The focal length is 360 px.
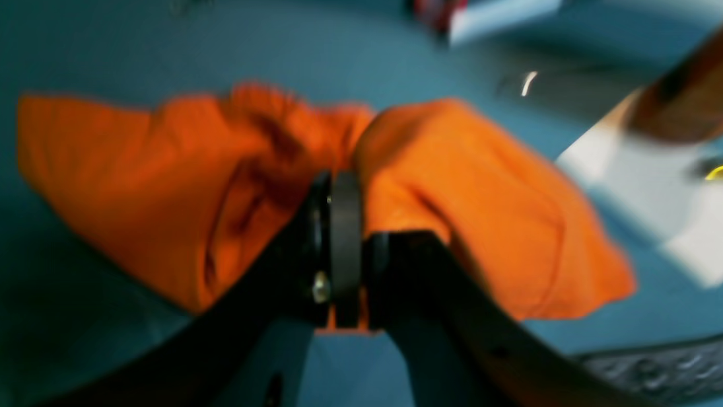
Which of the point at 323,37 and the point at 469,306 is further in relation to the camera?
the point at 323,37

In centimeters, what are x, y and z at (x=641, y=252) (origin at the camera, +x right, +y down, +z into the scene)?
(21.0, 3.7, 27.2)

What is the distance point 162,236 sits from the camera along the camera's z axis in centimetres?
31.0

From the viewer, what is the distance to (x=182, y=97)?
1.130ft

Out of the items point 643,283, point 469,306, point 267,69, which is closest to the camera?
point 469,306

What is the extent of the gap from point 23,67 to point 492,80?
0.476m

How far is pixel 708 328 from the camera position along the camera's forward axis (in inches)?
10.06

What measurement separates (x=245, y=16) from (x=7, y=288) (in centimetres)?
34.1

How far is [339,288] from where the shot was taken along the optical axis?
0.095 metres

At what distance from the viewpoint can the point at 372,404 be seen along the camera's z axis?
0.895 feet

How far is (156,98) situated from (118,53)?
0.228 ft

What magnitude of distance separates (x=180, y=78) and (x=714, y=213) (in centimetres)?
46.3

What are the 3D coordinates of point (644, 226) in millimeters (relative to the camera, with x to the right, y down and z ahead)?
(214, 18, 274)

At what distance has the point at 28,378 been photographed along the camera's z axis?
0.310m

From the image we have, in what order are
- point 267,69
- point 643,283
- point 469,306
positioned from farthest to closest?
point 267,69
point 643,283
point 469,306

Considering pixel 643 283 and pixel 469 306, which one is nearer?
pixel 469 306

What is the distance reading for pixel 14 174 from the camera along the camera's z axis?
0.353 m

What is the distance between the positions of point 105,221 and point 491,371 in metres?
0.365

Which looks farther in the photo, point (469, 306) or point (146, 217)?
point (146, 217)

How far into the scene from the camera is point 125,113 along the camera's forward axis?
1.142ft

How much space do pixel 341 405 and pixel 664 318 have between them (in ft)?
0.811

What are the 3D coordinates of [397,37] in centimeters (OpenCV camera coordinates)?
(3.2, -14.9, 33.0)

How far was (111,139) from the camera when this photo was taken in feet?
1.124
